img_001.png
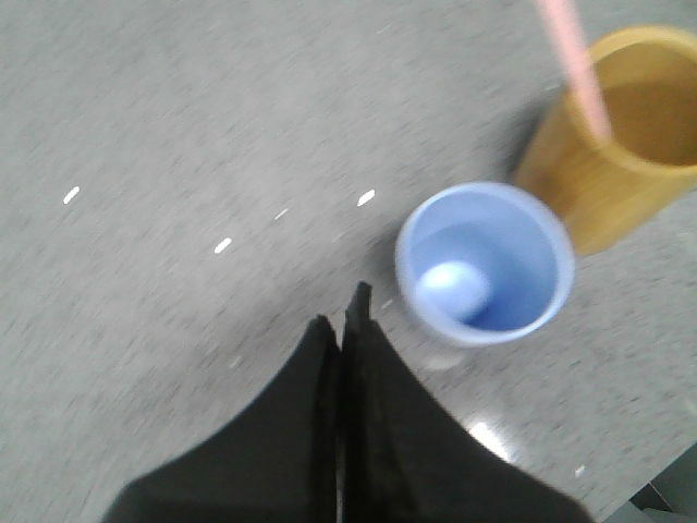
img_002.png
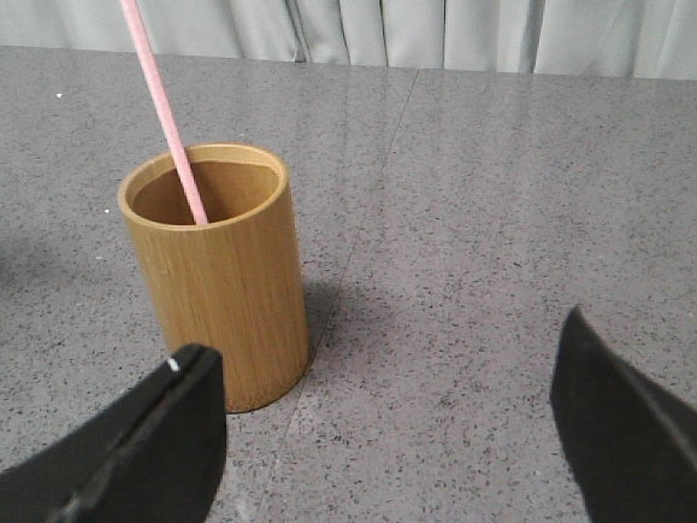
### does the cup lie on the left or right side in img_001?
right

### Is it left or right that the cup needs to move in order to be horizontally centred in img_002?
right

